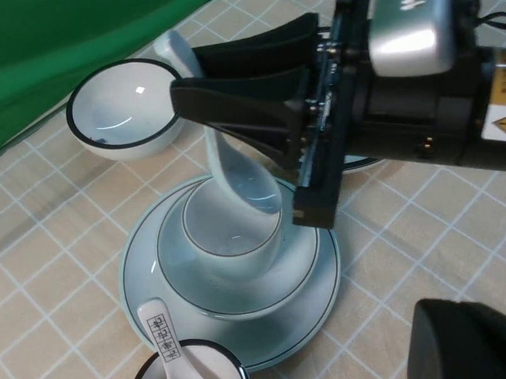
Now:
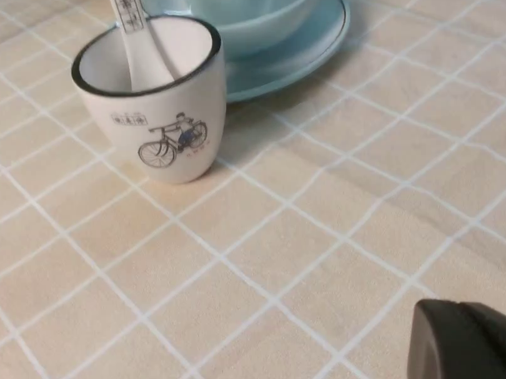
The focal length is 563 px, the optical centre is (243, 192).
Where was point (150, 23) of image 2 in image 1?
[185, 348]
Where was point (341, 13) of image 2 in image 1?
[333, 255]
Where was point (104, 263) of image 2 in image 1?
out of view
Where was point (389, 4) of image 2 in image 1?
[371, 223]
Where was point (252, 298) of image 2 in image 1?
out of view
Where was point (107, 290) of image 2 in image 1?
out of view
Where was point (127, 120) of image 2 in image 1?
out of view
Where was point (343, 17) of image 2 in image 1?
[335, 263]
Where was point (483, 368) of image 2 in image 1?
on the gripper
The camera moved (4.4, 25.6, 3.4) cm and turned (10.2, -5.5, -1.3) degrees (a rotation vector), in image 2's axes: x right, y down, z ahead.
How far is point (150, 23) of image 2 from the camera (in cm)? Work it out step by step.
Match in image 1: (185, 348)
Lens distortion: small
With the camera's turn undone = (185, 348) rotated by (-10.2, 5.5, 1.3) degrees = (232, 461)
Shift in y = 461 - 23 = 438 px
Pixels from centre = 461 - 192 = 269 px
Depth = (focal length × move down - pixels from centre × move ahead) / shift = (563 × 25.6 - 269 × 3.4) / 438 = (14412.8 - 914.6) / 438 = 13498.2 / 438 = 30.8 cm
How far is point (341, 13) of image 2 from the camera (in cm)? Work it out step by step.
Match in image 1: (333, 255)
Lens distortion: small
With the camera's turn undone = (333, 255) rotated by (-10.2, 5.5, 1.3) degrees = (391, 365)
Shift in y = 365 - 13 = 352 px
Pixels from centre = 365 - 192 = 173 px
Depth = (focal length × move down - pixels from centre × move ahead) / shift = (563 × 25.6 - 173 × 3.4) / 352 = (14412.8 - 588.2) / 352 = 13824.6 / 352 = 39.3 cm
